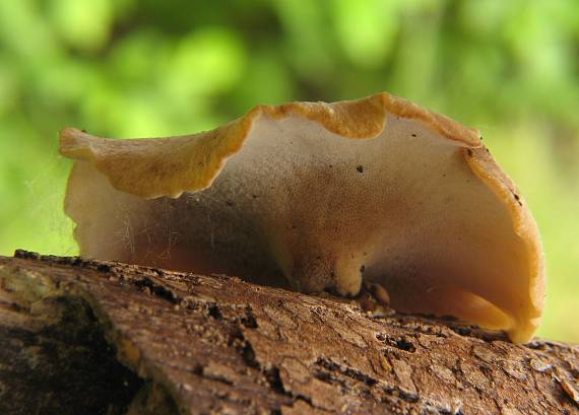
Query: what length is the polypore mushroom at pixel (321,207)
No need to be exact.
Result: Approximately 60 millimeters.
